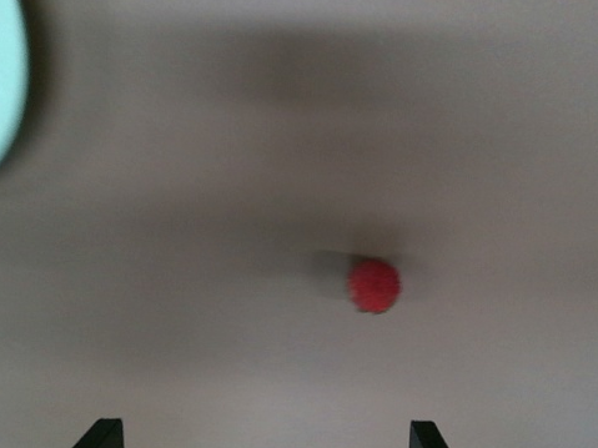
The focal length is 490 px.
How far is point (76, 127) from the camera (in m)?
0.25
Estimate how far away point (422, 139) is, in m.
0.26
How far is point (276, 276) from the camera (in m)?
0.30
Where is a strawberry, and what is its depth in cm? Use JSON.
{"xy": [372, 286], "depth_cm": 27.8}
